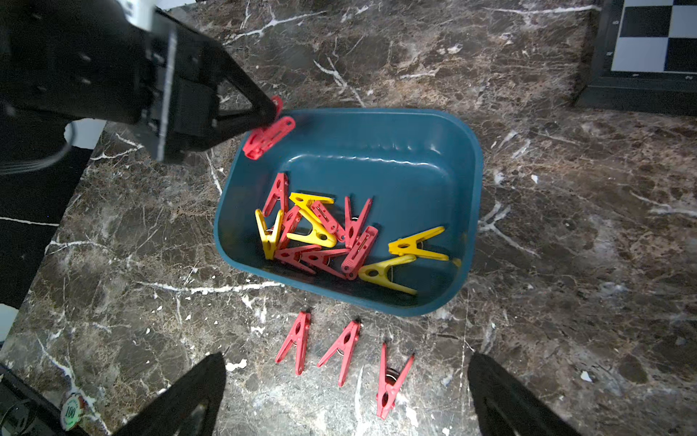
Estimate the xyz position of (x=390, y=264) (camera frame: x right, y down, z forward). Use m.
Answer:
(0.044, 0.037, 0.239)

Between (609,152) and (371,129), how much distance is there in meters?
0.218

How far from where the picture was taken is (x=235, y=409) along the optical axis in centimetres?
26.5

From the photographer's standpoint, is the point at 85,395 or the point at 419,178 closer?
the point at 419,178

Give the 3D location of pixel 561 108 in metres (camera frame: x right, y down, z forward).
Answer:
(0.217, -0.108, 0.244)

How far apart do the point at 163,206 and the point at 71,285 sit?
0.675 feet

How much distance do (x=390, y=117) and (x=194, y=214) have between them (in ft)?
1.001

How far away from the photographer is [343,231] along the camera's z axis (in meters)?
0.270

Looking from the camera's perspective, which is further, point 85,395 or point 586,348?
point 85,395

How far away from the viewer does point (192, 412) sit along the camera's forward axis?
7.6 cm

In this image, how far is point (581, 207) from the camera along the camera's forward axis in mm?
218

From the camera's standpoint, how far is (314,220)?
279mm

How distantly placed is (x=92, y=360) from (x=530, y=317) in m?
0.546

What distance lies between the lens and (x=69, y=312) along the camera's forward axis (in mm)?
387

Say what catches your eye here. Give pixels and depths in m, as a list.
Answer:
- clothespins (320, 234): 0.278 m
- desk (566, 263): 0.211 m
- storage box (377, 136): 0.259 m

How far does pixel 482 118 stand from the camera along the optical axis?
26.7 cm

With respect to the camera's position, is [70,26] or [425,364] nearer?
[70,26]

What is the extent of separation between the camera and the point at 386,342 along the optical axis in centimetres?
23.8
